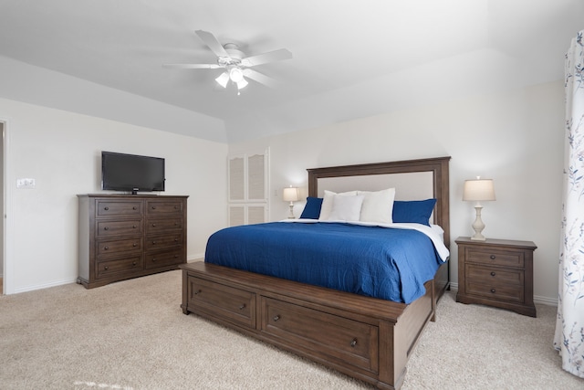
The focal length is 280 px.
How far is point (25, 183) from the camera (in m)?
3.371
